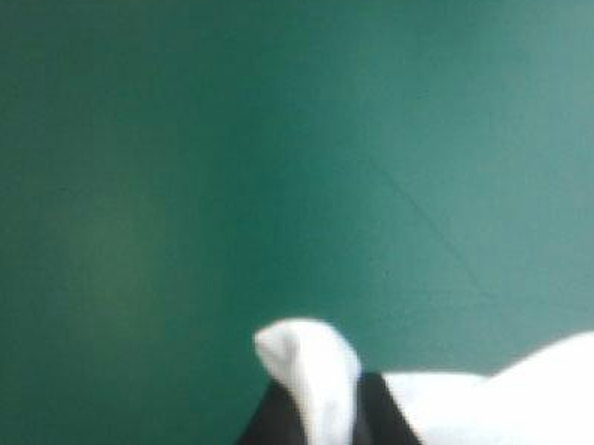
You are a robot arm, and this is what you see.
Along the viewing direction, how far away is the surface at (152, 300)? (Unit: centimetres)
Roughly 37.8 centimetres from the viewpoint.
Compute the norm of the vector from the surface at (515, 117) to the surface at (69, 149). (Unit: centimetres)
~25.3 centimetres
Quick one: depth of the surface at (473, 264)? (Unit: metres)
Estimated at 0.356 metres.
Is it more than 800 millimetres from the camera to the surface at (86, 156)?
No
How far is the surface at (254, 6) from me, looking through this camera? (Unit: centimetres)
47.0 centimetres.
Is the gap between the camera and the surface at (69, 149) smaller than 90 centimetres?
Yes
